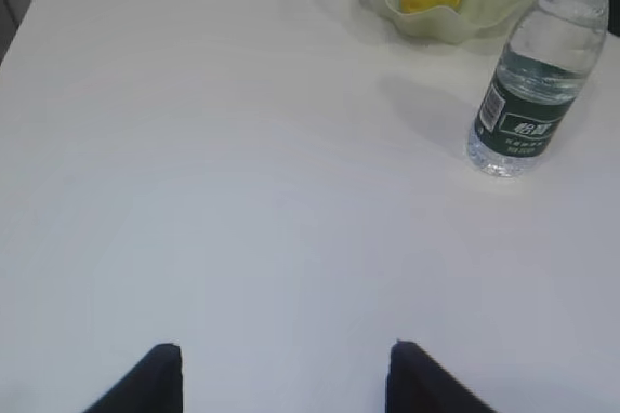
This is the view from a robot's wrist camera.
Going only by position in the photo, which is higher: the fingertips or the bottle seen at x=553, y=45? The bottle seen at x=553, y=45.
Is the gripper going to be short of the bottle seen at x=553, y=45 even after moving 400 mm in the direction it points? No.
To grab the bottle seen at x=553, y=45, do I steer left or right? Right.
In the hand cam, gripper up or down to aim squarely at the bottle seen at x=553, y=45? Up.
